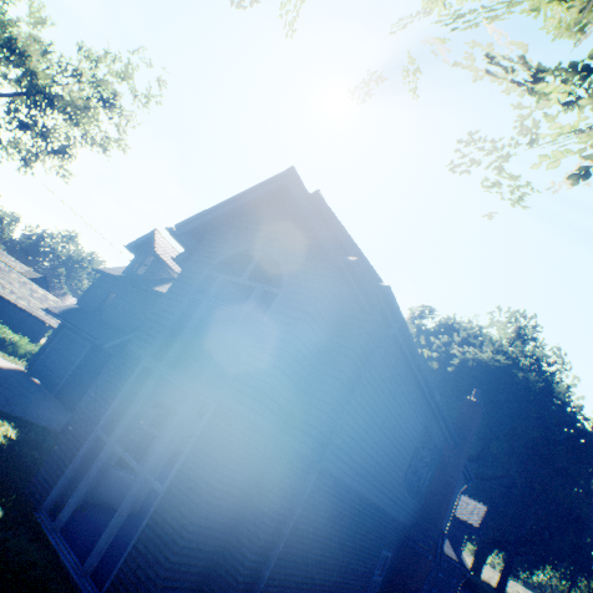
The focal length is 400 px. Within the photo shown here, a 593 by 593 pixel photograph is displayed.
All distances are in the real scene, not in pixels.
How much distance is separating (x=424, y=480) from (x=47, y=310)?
2027 centimetres

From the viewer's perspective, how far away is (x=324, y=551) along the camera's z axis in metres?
8.93

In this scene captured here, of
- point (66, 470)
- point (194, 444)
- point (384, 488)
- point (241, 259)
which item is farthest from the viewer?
point (384, 488)

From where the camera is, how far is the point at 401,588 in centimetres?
1317

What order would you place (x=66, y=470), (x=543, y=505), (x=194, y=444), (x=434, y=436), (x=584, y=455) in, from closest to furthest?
(x=194, y=444), (x=66, y=470), (x=434, y=436), (x=584, y=455), (x=543, y=505)

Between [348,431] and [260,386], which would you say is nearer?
[260,386]

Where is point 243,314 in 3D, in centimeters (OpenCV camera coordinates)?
(-111, 37, 816)

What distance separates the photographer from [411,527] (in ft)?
45.8

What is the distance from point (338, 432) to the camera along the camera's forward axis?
8.23 meters

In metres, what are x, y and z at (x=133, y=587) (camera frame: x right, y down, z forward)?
(-2.47, 4.40, 5.96)

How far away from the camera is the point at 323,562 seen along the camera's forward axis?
29.5 ft

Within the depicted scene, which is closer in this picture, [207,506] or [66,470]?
[207,506]

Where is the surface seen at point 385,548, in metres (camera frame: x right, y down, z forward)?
(2.60, 7.52, 12.36)

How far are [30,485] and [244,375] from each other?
17.3 ft

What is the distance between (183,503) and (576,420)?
54.0 metres

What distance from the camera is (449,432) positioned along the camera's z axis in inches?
553

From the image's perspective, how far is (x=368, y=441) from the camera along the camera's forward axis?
9565mm

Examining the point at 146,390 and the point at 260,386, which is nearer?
the point at 260,386

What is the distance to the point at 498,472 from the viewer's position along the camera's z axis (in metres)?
52.1

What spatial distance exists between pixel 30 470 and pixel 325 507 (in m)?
6.91

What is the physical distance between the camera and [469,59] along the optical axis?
12.6 feet

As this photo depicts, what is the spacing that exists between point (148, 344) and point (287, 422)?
365 cm

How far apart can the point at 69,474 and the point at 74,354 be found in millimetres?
14661
